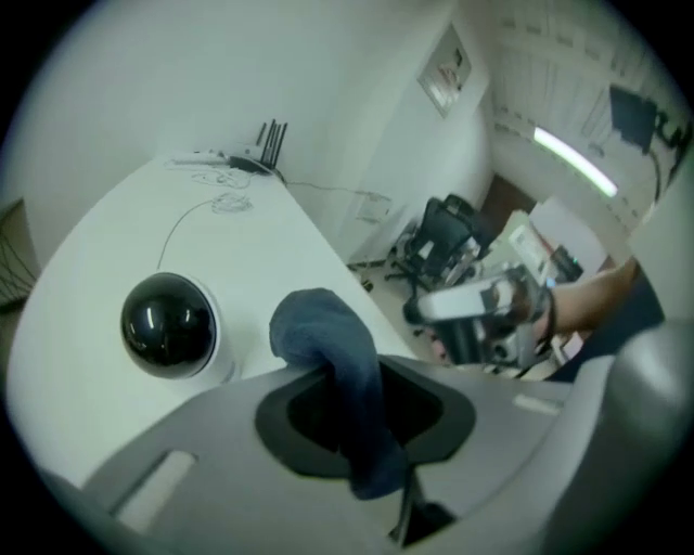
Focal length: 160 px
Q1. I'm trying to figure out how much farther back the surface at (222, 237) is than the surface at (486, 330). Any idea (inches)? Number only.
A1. 3.7

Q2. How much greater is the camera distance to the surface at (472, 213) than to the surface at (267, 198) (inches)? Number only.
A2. 27.7

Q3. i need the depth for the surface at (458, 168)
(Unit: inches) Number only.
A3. 57.8

